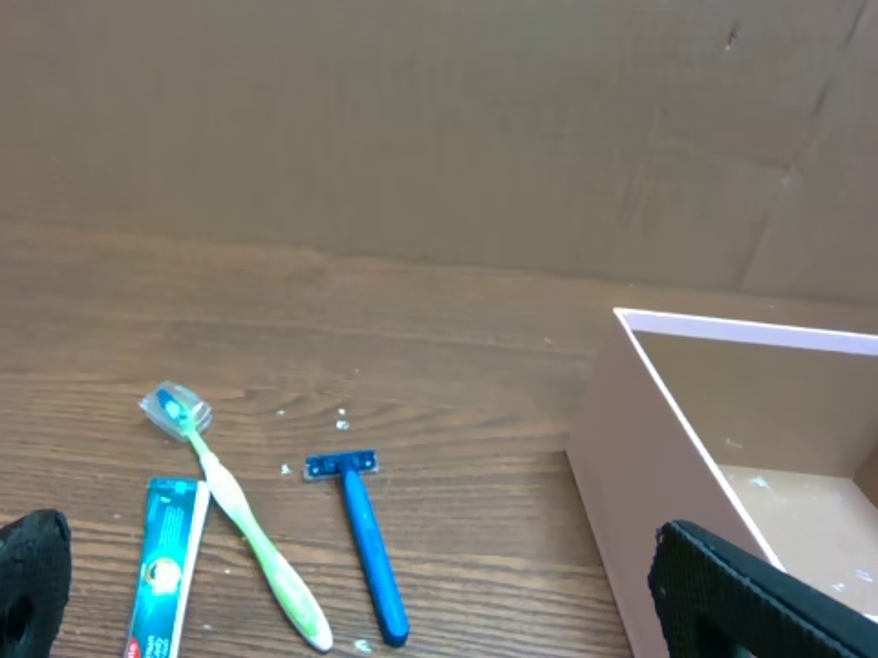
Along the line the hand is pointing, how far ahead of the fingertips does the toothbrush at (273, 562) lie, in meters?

Roughly 0.129 meters

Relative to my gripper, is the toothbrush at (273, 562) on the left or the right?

Left

